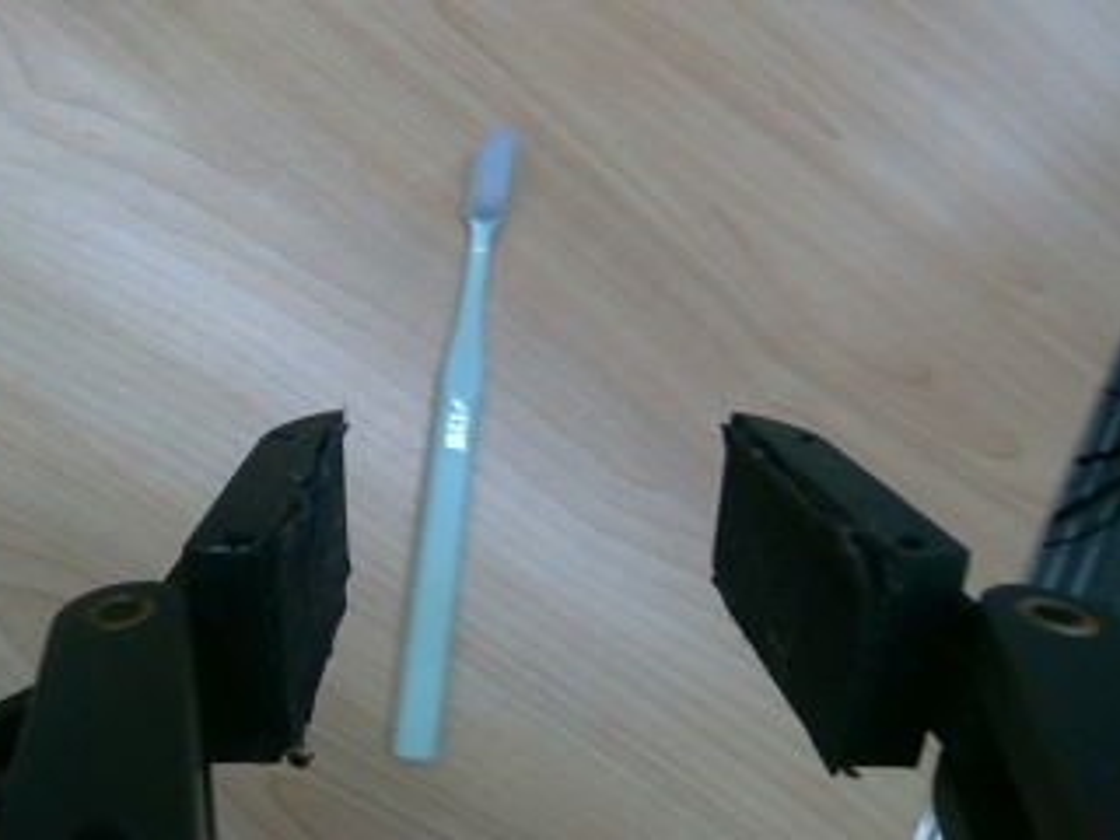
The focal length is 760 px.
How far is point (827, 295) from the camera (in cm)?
26.5
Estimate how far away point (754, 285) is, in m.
0.26
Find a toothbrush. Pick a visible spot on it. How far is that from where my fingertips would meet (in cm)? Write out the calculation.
Where the fingertips would meet: at (527, 464), depth ≈ 11.2 cm
Toothbrush: at (488, 197), depth ≈ 23.5 cm
Ahead = object depth − fingertip depth = 23.5 − 11.2 = 12.3 cm
Right of the fingertips ≈ -0.2 cm
Down from the fingertips ≈ -7.5 cm
Total distance = √(ahead² + right² + down²) = √(12.3² + (-0.2)² + (-7.5)²) = 14.4 cm
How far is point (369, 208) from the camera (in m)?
0.24
